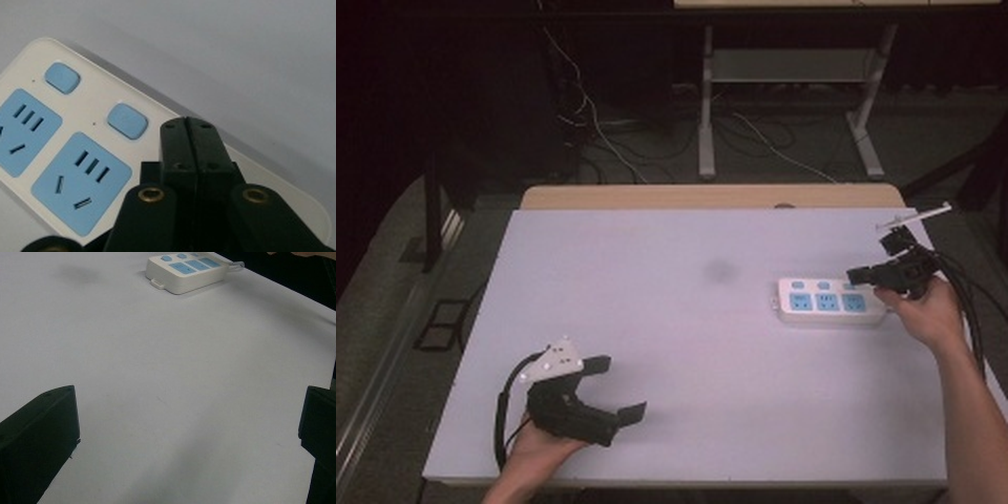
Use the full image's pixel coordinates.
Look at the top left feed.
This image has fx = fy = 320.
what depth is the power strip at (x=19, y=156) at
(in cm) Roughly 14.4 cm.
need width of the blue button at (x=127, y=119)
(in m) Roughly 0.012 m.
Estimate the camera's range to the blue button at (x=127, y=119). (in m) Roughly 0.140 m.
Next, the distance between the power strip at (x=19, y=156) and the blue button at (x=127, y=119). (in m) Roughly 0.052 m.
